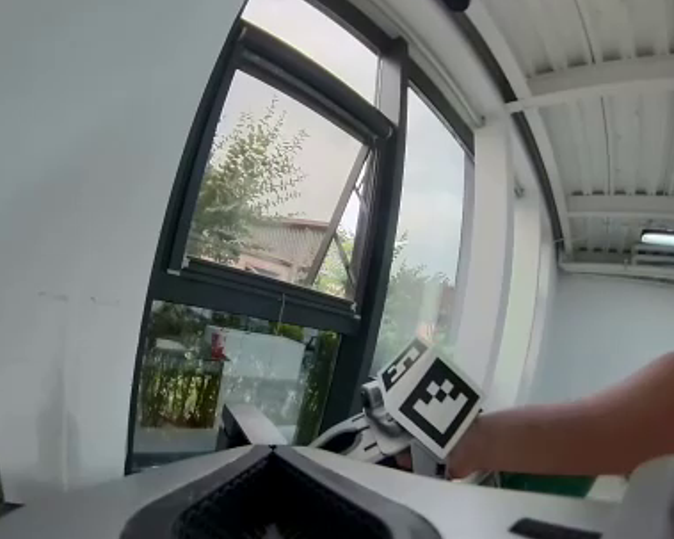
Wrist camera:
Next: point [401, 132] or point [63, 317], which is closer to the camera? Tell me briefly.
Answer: The nearer one is point [63, 317].
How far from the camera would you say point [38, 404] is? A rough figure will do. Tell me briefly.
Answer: 191 mm or so.
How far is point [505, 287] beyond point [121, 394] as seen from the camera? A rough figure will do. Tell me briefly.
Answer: Around 1239 mm deeper.
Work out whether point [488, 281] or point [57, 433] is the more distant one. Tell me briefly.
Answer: Point [488, 281], it's more distant.
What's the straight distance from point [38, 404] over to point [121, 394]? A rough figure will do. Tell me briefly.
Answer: approx 129 mm
